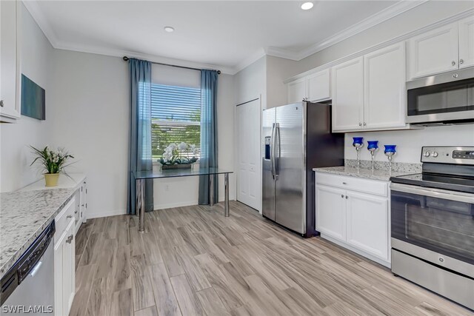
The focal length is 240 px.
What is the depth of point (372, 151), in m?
2.879
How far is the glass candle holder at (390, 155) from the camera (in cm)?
270.5
